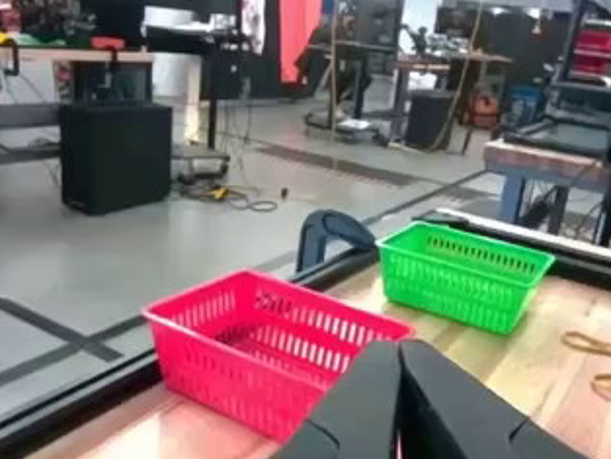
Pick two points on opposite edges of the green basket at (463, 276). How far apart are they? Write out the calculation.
Physical size ≈ 14.0 cm
Edge pixels: (382, 255), (531, 295)
Size in the image = √((531 - 382)² + (295 - 255)²) = 154 px
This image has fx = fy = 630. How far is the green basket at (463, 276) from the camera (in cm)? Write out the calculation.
Distance = focal length × physical size / size in the image = 630 × 14.0 / 154 = 57.3 cm
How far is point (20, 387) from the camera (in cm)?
189.0
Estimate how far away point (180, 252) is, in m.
3.093
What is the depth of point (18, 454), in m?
0.344
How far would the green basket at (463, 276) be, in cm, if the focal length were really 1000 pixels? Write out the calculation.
Distance = focal length × physical size / size in the image = 1000 × 14.0 / 154 = 90.9 cm
